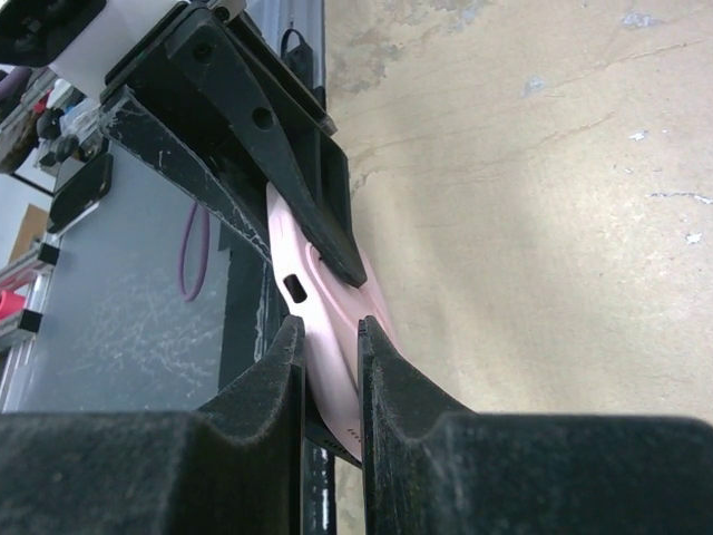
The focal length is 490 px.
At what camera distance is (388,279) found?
349 millimetres

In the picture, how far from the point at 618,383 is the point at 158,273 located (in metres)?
0.45

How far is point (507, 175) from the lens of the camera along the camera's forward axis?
32.4 cm

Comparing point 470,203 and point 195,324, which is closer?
point 470,203

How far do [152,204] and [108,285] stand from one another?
0.373 feet

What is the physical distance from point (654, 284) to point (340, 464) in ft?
0.70

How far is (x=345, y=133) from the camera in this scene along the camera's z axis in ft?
1.44

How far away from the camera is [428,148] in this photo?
14.69 inches

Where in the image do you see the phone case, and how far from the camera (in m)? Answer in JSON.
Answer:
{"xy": [337, 307], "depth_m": 0.174}

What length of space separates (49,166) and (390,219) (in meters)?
1.13

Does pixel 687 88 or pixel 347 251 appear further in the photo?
pixel 687 88

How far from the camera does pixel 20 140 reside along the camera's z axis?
1.72 meters

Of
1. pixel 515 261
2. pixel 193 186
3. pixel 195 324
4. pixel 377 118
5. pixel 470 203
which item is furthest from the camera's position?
pixel 195 324

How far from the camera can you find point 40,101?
1.36 metres

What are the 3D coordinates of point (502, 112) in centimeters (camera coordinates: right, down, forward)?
(10.3, -10.9, 34.5)

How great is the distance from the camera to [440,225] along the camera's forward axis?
340 mm

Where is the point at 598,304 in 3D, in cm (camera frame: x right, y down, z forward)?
(12.9, 2.0, 26.1)

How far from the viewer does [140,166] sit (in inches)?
25.66
